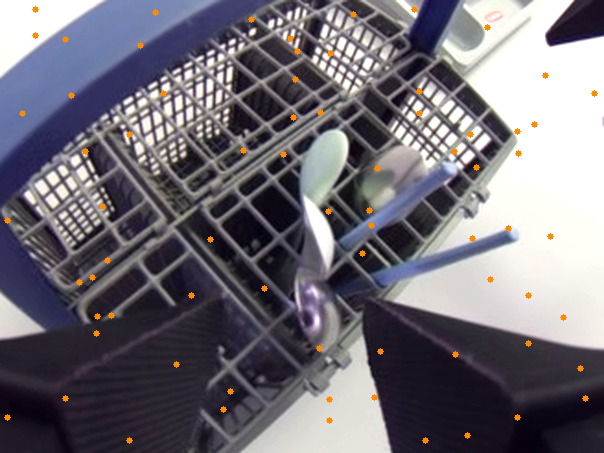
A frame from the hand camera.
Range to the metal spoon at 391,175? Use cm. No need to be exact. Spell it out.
Fifteen centimetres
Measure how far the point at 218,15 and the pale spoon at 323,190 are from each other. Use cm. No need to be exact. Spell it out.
Eight centimetres
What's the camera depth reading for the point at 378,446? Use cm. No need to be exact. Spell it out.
Twenty-four centimetres
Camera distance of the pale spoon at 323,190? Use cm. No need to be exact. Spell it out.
Fourteen centimetres
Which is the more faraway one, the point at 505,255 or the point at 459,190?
The point at 505,255
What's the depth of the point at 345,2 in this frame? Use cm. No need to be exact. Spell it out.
Twenty-one centimetres
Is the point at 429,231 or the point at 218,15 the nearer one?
The point at 218,15
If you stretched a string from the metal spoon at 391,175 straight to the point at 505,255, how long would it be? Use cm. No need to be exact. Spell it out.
Twenty-two centimetres
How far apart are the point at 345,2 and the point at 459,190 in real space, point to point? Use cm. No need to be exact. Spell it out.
Twelve centimetres
